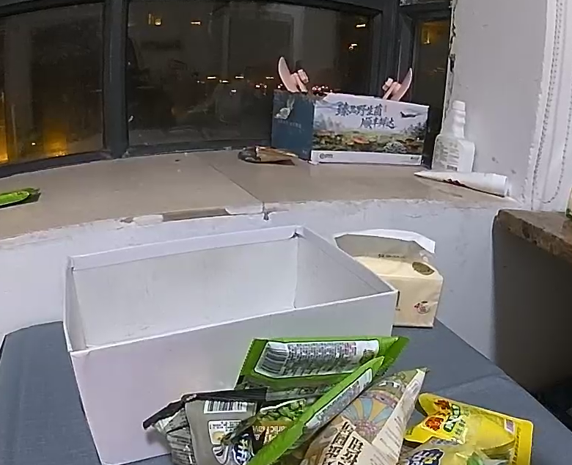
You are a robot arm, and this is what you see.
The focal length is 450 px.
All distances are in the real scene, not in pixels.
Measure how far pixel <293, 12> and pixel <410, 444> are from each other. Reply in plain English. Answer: Around 1.071 m, point to point.
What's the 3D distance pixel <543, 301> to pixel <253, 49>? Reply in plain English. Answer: Roughly 0.936 m in a straight line.
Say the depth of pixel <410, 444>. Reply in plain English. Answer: The depth is 0.353 m.
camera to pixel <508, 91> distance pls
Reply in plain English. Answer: I'd estimate 0.832 m.
